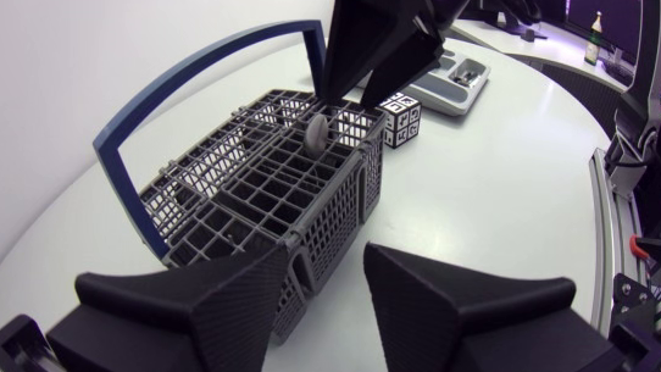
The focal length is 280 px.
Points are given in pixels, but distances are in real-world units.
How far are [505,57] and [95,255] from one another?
1.134 meters

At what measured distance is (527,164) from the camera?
356mm

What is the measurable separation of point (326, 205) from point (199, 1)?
0.674m

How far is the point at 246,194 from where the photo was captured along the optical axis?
198 millimetres

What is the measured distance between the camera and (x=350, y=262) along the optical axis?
27.8 cm

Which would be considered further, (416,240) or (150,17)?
(150,17)

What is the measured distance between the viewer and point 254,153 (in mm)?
217

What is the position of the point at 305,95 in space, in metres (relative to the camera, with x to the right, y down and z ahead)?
(-0.027, -0.099, 0.291)

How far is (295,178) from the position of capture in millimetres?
200

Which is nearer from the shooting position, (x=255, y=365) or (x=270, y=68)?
(x=255, y=365)

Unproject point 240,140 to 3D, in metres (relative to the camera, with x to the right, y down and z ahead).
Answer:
(-0.081, -0.041, 0.239)

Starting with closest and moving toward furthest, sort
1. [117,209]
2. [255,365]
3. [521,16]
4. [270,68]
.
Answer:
[255,365] → [521,16] → [117,209] → [270,68]

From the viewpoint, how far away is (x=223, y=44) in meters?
0.144

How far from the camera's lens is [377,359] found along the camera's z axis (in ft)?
0.675

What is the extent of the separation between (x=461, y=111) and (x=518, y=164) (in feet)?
0.431

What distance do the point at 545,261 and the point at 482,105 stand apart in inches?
13.76

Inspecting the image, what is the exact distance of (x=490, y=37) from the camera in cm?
88.7
